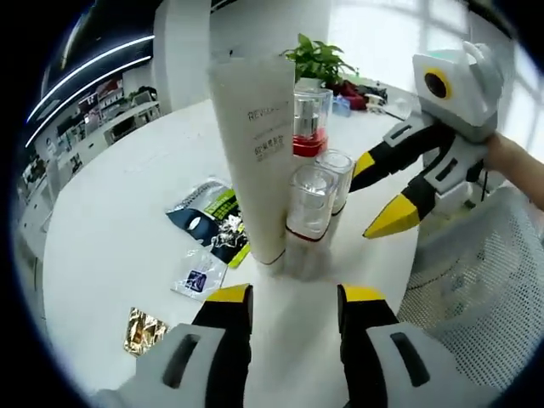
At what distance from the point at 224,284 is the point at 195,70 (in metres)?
2.936

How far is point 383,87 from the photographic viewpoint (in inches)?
44.49

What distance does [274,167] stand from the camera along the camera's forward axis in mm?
101

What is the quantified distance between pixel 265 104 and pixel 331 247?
180mm

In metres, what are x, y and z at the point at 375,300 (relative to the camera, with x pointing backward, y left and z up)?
(-0.079, -0.045, -0.049)

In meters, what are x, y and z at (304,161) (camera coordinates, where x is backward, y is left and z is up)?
(-0.130, -0.011, 0.035)

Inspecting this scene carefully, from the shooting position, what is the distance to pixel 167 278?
0.169 m

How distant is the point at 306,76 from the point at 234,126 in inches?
33.61

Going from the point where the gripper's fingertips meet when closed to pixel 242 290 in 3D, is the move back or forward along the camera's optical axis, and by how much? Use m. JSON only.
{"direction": "back", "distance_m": 0.027}

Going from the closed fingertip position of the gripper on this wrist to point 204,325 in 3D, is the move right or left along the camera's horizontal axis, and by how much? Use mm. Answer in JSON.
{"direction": "left", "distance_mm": 35}

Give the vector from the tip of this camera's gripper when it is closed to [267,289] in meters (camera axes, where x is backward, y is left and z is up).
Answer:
(-0.051, 0.021, -0.034)

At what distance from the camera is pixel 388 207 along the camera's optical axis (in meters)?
0.128

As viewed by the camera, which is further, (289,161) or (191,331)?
(289,161)

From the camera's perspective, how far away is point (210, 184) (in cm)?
28.9

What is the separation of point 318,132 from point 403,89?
2.156m

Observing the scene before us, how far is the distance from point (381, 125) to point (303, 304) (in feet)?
2.330

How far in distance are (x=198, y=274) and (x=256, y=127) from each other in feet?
0.574

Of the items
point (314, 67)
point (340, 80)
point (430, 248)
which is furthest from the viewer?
point (340, 80)

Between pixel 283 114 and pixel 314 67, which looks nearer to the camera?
pixel 283 114

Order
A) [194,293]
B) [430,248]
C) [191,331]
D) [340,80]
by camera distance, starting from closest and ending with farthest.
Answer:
[191,331]
[194,293]
[430,248]
[340,80]

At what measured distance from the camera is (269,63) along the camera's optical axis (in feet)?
0.217

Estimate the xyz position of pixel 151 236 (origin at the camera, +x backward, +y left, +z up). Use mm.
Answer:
(-207, 205, -41)

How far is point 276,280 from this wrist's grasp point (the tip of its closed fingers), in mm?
65

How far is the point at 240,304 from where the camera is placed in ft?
0.267

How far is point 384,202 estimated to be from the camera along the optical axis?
27.5 centimetres

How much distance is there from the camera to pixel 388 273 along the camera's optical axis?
0.187 meters

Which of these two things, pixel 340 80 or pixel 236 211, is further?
pixel 340 80
